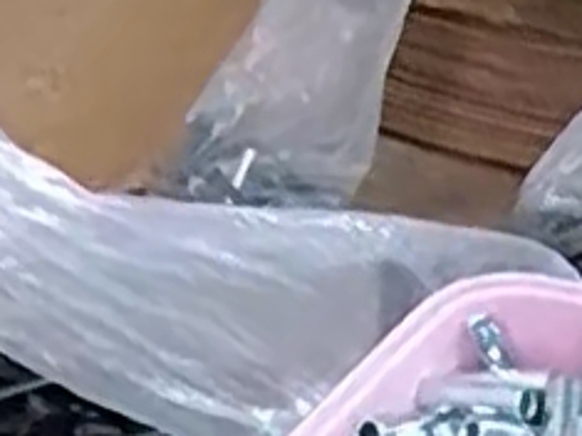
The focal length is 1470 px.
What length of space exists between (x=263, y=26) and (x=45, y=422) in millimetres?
626

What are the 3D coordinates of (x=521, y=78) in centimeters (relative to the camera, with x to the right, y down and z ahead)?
(20.2, -12.3, 129.5)

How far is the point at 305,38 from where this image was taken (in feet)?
4.117

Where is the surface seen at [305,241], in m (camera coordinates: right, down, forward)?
(0.007, 0.010, 0.657)

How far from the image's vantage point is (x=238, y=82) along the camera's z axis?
1231mm

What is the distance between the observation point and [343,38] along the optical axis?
4.061 ft

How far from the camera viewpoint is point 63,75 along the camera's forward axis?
3.919 ft

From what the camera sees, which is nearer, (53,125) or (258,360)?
(258,360)

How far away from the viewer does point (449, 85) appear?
1291mm

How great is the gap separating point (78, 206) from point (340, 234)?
0.129 meters

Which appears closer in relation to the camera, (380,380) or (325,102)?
(380,380)

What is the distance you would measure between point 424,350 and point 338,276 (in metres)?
0.052

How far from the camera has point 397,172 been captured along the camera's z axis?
127.1cm

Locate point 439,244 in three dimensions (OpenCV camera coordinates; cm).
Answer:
(7.2, 1.3, 71.9)

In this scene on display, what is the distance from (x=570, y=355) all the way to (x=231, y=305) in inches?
6.12

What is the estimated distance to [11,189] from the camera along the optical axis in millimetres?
597

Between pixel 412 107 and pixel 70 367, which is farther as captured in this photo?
pixel 412 107

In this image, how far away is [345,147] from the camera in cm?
120.5

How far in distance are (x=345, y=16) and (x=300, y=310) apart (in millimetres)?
623

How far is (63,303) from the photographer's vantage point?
2.047 feet

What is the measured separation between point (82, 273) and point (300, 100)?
2.170 feet
